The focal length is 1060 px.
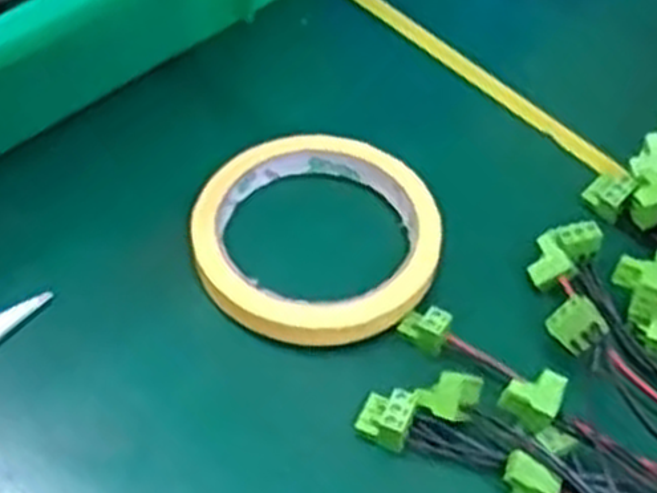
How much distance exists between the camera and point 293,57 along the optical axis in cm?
48.7

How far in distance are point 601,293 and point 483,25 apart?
0.214 m

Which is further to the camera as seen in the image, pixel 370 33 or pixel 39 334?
pixel 370 33

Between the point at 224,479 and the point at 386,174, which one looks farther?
the point at 386,174

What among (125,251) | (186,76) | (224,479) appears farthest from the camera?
(186,76)

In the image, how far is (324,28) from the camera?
49.7 cm

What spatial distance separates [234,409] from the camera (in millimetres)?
379

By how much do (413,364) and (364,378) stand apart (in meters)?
0.019

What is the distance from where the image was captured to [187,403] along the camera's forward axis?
0.377 metres

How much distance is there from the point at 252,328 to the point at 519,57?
26.5cm

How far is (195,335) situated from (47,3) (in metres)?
0.132

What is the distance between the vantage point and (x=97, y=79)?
44.5 cm

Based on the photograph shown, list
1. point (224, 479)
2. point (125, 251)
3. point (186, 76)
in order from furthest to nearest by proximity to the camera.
point (186, 76) → point (125, 251) → point (224, 479)

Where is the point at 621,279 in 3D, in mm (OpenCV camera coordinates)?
(109, 12, 396)

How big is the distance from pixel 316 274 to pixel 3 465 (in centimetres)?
14.3

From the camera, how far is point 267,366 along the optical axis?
390mm

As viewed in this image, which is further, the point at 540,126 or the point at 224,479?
the point at 540,126

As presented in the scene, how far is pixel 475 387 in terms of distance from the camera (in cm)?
36.4

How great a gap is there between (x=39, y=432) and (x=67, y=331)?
0.136 feet

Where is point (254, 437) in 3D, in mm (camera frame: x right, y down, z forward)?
(-26, 67, 373)

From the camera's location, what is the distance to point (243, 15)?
19.14 inches

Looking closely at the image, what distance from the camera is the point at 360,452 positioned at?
1.221ft

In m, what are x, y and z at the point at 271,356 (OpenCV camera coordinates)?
(-0.021, 0.041, 0.393)
